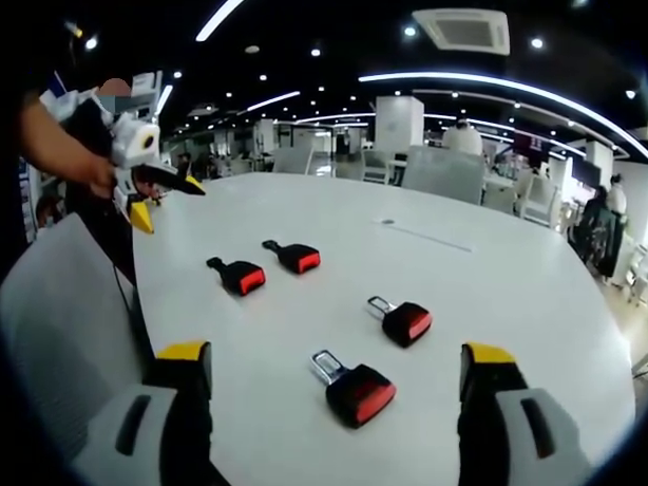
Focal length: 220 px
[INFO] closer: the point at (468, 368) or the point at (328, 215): point at (468, 368)
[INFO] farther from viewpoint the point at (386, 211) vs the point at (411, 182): point at (411, 182)
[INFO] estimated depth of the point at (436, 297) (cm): 31
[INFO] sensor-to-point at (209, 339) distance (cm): 23
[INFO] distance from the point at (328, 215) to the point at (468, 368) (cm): 62
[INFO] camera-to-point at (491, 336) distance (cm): 22
